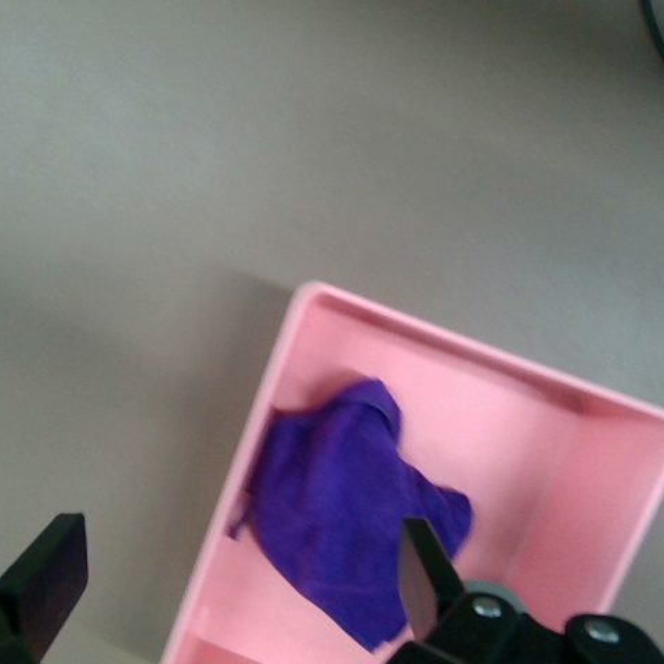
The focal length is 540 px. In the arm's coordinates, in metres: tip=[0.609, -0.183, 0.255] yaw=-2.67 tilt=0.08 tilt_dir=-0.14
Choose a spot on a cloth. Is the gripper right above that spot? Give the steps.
Cloth: at (349, 506)
Spot straight below the gripper: (290, 387)
Error right in the picture ≈ 0.044 m
Error up in the picture ≈ -0.084 m
Picture right, in the arm's axes = (cos(yaw), sin(yaw)) = (cos(-2.67), sin(-2.67)) = (-0.891, -0.454)
Picture up, in the arm's axes = (-sin(yaw), cos(yaw)) = (0.454, -0.891)
Move = error right * picture right + error up * picture up = 0.044 * (-0.891, -0.454) + (-0.084) * (0.454, -0.891) = (-0.077, 0.055) m
Goal = tip + move = (0.609, -0.183) + (-0.077, 0.055) = (0.532, -0.128) m
Distance to move = sqrt((-0.077)^2 + 0.055^2) = 0.095 m
Lined up (within 0.02 m)? 0.095 >= 0.02, so no
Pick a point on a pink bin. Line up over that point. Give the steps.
Pink bin: at (421, 325)
Spot straight below the gripper: (290, 387)
Error right in the picture ≈ 0.082 m
Error up in the picture ≈ 0.053 m
Picture right, in the arm's axes = (cos(yaw), sin(yaw)) = (cos(-2.67), sin(-2.67)) = (-0.891, -0.454)
Picture up, in the arm's axes = (-sin(yaw), cos(yaw)) = (0.454, -0.891)
Move = error right * picture right + error up * picture up = 0.082 * (-0.891, -0.454) + 0.053 * (0.454, -0.891) = (-0.049, -0.084) m
Goal = tip + move = (0.609, -0.183) + (-0.049, -0.084) = (0.560, -0.267) m
Distance to move = sqrt((-0.049)^2 + (-0.084)^2) = 0.097 m
Already lined up (within 0.02 m)? 0.097 >= 0.02, so no
